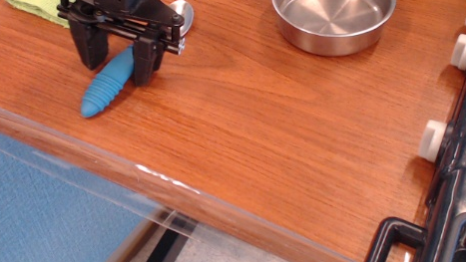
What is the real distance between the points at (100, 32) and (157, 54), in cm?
5.8
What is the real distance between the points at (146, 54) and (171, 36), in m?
0.023
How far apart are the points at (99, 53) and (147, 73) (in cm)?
5.5
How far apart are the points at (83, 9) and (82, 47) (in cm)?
3.1
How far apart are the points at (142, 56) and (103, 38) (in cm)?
5.6
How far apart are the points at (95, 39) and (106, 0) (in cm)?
5.4
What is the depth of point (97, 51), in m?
0.477
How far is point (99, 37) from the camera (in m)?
0.473
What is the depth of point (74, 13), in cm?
44.5
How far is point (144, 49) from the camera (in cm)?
43.4
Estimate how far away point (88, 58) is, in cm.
46.6
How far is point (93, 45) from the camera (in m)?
0.467
